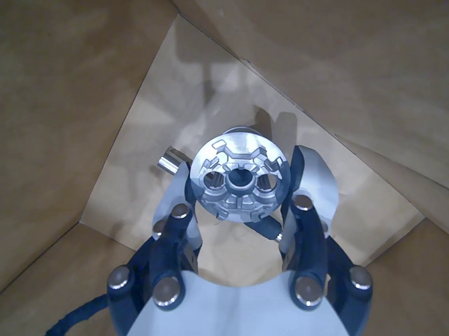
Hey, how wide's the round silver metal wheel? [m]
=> approx. 0.054 m
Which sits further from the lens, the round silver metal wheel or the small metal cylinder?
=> the small metal cylinder
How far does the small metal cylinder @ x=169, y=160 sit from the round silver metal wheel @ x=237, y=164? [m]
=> approx. 0.075 m
